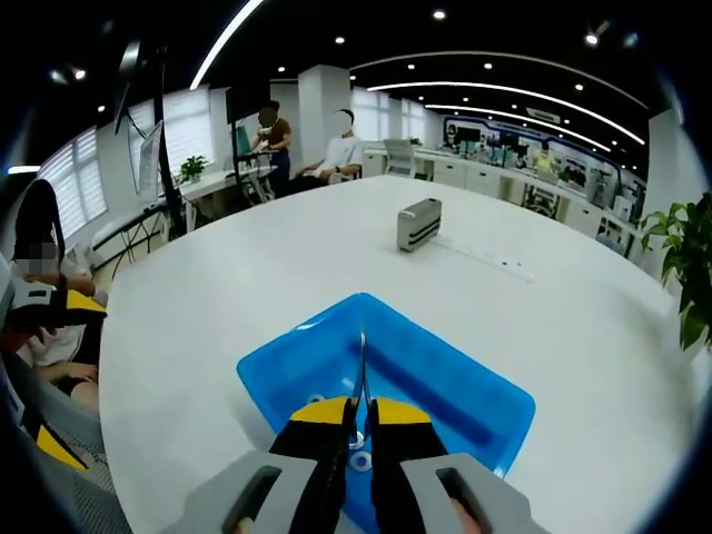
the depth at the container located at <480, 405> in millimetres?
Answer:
136
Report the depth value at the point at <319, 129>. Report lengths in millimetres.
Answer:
3070
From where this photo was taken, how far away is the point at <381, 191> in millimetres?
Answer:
727
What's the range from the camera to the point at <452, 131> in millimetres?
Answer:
4207
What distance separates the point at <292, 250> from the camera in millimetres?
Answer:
389
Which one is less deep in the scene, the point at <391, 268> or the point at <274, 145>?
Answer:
point at <391, 268>
